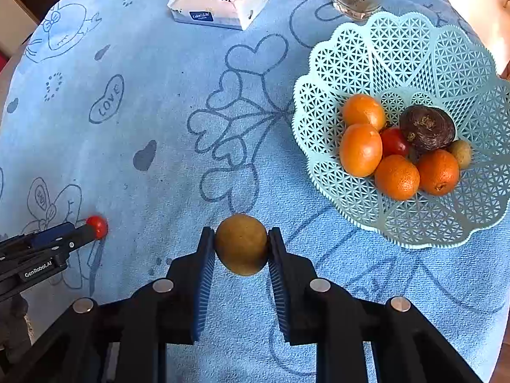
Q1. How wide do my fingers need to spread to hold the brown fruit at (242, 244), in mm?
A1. 22 mm.

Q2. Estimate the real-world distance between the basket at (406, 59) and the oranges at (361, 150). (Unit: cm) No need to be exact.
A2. 13 cm.

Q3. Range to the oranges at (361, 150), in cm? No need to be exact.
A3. 18 cm.

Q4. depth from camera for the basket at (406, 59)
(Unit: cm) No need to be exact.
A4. 21 cm.

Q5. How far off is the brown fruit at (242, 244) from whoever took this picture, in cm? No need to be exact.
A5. 10 cm.

